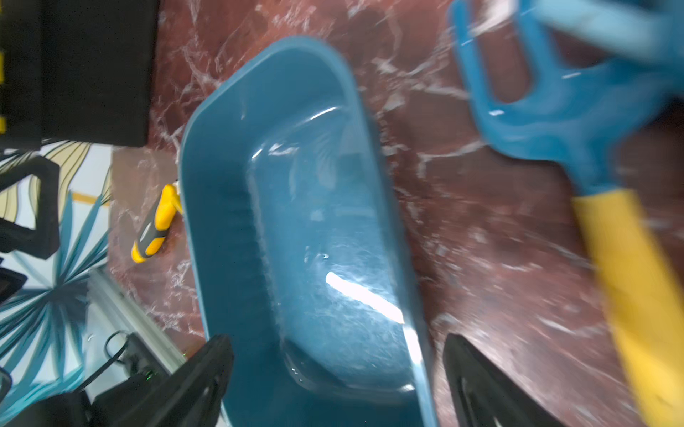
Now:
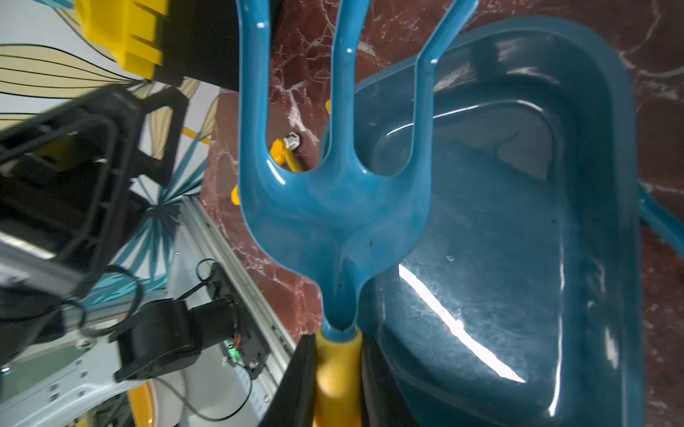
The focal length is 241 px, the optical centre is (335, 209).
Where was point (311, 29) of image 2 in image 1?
[181, 77]
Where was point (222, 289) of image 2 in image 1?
[140, 362]
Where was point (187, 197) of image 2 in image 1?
[95, 270]
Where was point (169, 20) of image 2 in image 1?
[7, 86]
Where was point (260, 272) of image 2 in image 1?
[176, 329]
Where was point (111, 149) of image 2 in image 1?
out of view
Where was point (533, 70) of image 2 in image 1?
[322, 81]
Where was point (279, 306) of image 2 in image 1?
hidden
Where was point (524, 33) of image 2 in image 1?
[286, 53]
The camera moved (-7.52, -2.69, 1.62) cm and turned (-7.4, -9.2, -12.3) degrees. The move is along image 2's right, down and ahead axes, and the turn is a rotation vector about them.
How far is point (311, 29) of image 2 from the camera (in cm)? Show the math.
In image 1: (181, 77)
Lens distortion: small, but non-square pixels can throw off triangulation
Depth by eye ≈ 28.5 cm
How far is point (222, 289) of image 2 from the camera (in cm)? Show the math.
In image 1: (140, 362)
Lens distortion: small, but non-square pixels can throw off triangulation
Depth by eye ≈ 44.0 cm
